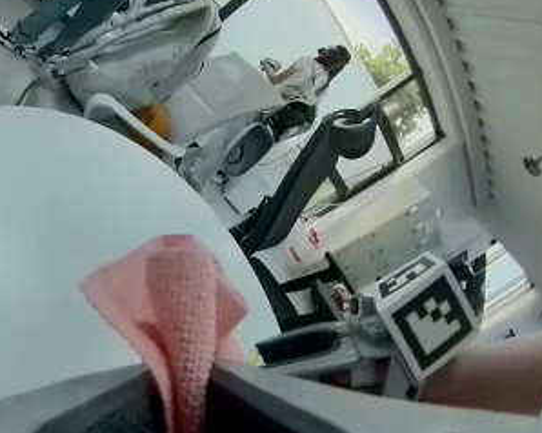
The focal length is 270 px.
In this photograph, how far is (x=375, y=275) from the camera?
366.6 cm

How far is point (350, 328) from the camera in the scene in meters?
0.251

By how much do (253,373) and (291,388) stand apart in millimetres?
17

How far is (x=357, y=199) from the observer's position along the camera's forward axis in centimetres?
395.6

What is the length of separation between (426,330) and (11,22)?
2.423 metres

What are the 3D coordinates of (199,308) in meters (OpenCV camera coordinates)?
(-0.024, 0.033, 0.092)

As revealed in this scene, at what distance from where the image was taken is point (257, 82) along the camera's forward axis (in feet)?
2.622

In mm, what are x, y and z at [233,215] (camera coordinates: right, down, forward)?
(-343, -10, 2575)

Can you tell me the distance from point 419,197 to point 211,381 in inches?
149.07

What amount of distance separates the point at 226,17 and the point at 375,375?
315.8 centimetres

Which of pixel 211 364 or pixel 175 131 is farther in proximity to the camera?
pixel 175 131

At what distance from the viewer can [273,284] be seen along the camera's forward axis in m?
1.141

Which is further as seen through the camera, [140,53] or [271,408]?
[140,53]

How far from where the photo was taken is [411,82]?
3273 mm

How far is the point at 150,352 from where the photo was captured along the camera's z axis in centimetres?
8.2

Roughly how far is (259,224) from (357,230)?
296.6 cm

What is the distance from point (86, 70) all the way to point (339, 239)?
3.364 m

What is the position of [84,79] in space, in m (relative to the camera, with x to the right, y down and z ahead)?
(-0.418, -0.341, 0.512)

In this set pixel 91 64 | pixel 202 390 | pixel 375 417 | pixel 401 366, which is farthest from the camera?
pixel 91 64

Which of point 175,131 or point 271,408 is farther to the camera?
point 175,131

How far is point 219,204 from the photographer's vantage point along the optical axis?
2.438 meters

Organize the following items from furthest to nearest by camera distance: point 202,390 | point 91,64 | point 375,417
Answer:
point 91,64 → point 202,390 → point 375,417

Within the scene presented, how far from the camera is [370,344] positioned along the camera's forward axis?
8.84 inches
